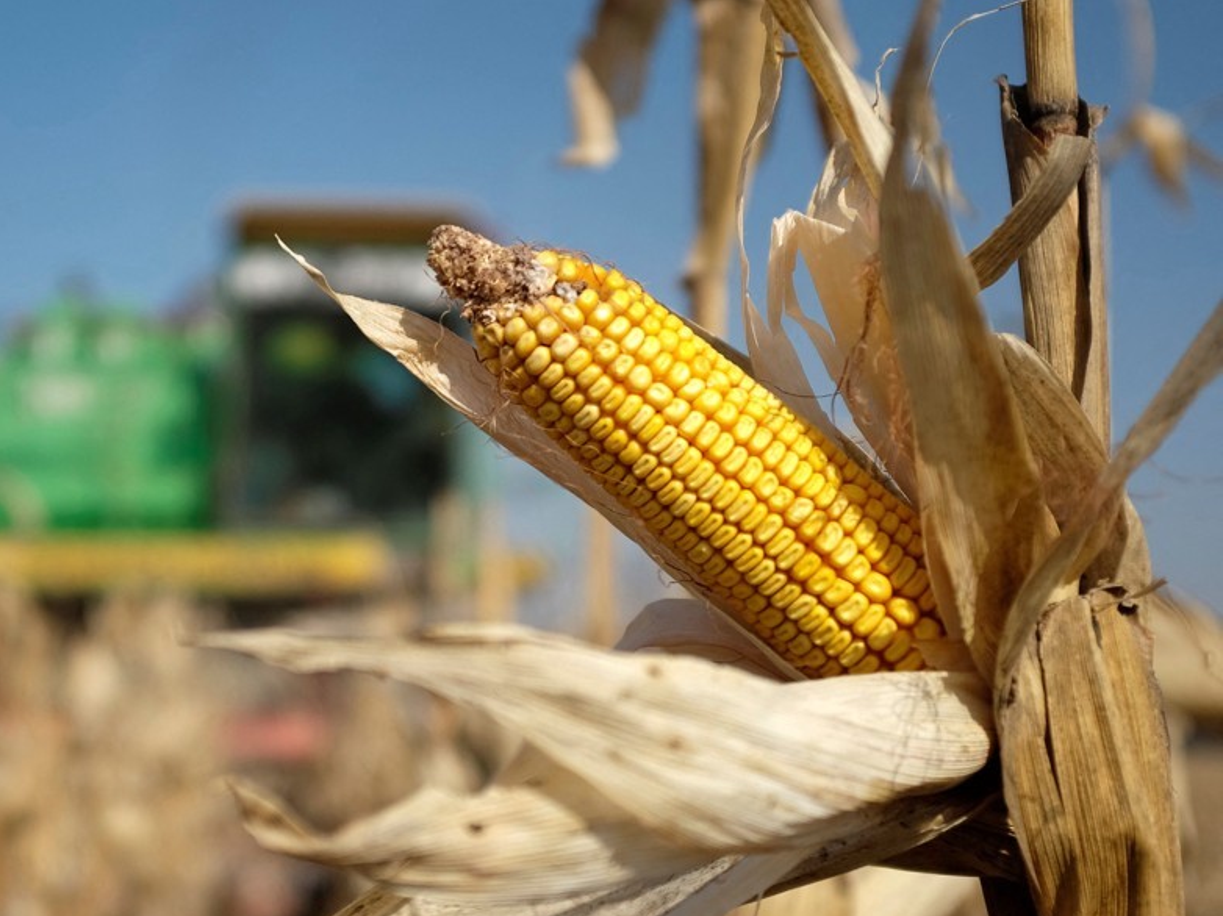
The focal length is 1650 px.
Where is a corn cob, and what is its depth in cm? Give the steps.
Position in the image: (702, 458)
Opposite edges: (443, 229), (918, 655)
Span in the image = sqrt((918 - 443)**2 + (655 - 229)**2) = 638 px
Physical span ~ 17.1 cm
Distance = focal length * physical span / span in the image = 1650 * 17.1 / 638 = 44.2 cm
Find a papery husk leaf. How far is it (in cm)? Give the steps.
Position in the image: (685, 730)
Opposite edges: (211, 641), (967, 776)
Span in the image = sqrt((967 - 211)**2 + (776 - 641)**2) = 768 px
Physical span ~ 18.6 cm
Distance = focal length * physical span / span in the image = 1650 * 18.6 / 768 = 40.0 cm
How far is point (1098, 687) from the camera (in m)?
0.402
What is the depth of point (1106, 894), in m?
0.400
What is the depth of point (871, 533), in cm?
44.7
